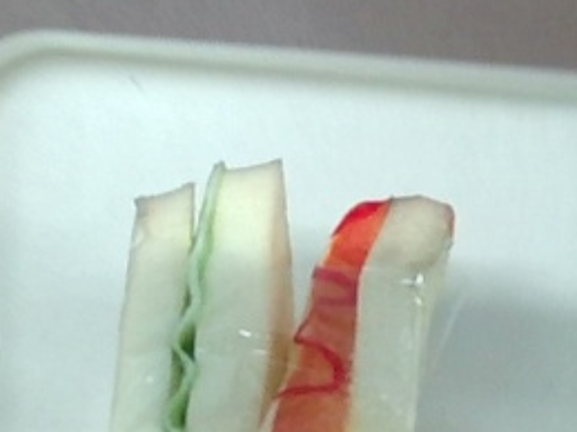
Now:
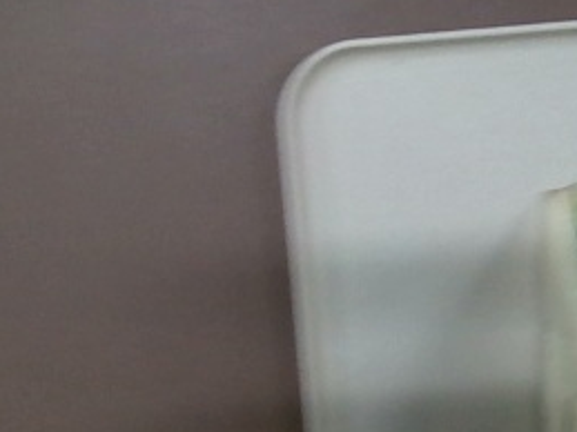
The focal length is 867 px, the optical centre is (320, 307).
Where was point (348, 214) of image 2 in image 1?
[43, 298]
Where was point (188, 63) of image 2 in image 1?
out of view
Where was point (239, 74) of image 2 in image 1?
out of view
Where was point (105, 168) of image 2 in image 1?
out of view
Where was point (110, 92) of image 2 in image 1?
out of view
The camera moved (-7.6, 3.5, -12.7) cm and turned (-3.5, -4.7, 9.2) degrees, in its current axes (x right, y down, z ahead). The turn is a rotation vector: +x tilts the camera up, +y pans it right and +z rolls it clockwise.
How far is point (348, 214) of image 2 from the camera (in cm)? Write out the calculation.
Same point in image 1: (43, 298)
Lens distortion: small
With the camera's turn undone = (43, 298) rotated by (3.5, 4.7, -9.2) degrees = (117, 284)
Disparity in x = 117 - 348 = -231 px
Pixels from centre = 117 - 320 = -203 px
Depth = (focal length * move right - pixels from centre * move ahead) / disparity = (867 * (-7.6) - (-203) * (-12.7)) / (-231) = (-6589.2 - 2578.1) / (-231) = -9167.3 / (-231) = 39.7 cm
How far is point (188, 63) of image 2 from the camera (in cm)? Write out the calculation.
Same point in image 1: out of view, so can't triangulate
Depth by eye ≈ 38.3 cm
